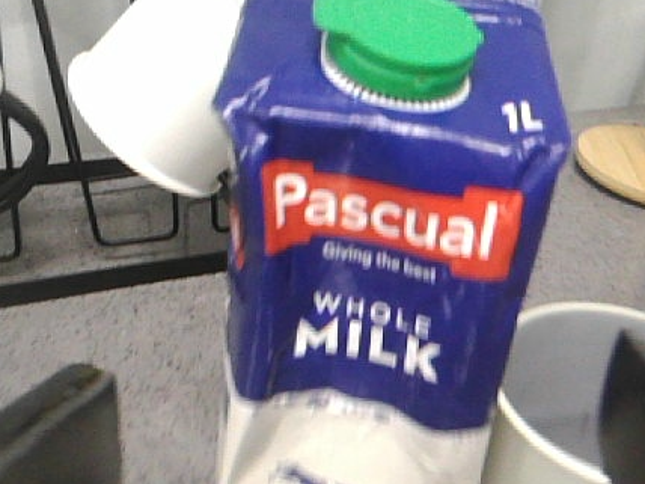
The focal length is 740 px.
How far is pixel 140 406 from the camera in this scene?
0.328 meters

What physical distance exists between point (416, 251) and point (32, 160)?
0.266 metres

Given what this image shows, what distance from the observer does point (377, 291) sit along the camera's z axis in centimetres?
15.9

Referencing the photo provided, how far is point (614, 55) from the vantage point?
64.6 cm

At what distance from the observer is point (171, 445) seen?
0.311 meters

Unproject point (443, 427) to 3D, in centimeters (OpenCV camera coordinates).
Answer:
(2.9, 4.4, 17.6)

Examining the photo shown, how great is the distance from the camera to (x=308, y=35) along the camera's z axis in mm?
156

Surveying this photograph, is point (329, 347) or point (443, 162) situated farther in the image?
point (329, 347)

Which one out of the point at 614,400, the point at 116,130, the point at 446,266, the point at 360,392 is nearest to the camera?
the point at 614,400

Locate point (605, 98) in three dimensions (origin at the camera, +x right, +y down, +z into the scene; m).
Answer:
(0.259, -0.131, 0.672)

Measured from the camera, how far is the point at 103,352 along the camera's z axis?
355mm

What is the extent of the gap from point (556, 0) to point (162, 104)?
391mm

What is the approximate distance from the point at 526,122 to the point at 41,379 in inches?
10.60

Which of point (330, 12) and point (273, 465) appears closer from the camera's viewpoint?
point (330, 12)

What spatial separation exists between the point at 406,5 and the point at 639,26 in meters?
0.571

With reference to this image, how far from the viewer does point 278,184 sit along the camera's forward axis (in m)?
0.147

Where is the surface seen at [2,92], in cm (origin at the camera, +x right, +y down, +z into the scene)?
(-14.0, -6.5, 33.6)

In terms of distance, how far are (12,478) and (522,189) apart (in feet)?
0.318

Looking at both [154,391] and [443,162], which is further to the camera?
[154,391]

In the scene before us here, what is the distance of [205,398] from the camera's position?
1.095 feet

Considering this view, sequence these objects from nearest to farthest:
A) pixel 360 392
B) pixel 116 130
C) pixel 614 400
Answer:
pixel 614 400 < pixel 360 392 < pixel 116 130

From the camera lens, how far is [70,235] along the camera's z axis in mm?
422

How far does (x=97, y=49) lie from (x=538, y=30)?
9.05 inches
